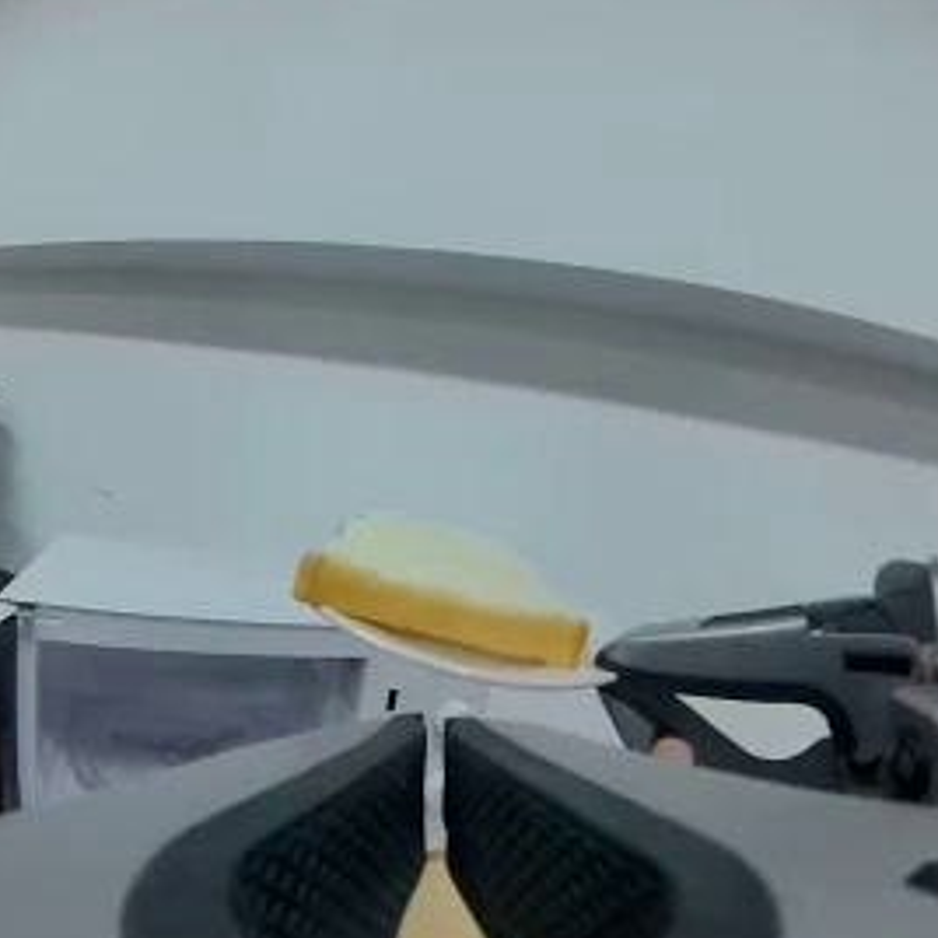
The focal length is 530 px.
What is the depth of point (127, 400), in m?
1.071
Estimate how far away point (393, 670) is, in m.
0.494
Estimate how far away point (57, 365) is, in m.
1.129
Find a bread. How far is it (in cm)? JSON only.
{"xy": [446, 596], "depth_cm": 18.4}
